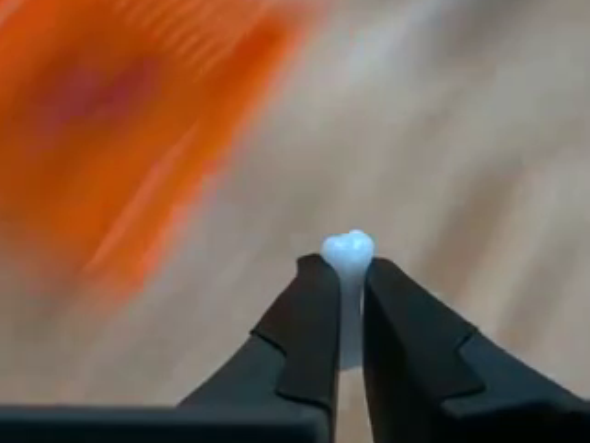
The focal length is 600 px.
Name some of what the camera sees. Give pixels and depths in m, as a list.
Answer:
- tiny pale trinket (346, 250): 0.104 m

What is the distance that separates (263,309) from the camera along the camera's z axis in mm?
266

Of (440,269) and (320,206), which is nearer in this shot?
(320,206)

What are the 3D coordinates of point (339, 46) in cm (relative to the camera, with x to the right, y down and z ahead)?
(2.4, -9.6, 32.2)

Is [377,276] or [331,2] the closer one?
[377,276]

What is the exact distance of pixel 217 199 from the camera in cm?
26.7

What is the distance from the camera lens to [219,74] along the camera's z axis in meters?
0.28

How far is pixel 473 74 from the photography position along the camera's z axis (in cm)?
36.7

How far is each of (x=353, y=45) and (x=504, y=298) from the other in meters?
0.17

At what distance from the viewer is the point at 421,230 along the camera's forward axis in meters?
0.32

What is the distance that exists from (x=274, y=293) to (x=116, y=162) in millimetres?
89

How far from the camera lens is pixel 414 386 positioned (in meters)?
0.07

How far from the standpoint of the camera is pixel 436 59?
1.165ft

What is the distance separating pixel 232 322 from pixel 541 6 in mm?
327

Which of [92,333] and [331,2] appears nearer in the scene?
[92,333]

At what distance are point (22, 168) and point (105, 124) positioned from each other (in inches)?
1.50

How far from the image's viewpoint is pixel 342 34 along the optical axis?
325mm

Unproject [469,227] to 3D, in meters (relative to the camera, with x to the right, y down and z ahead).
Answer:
(0.098, 0.003, 0.336)
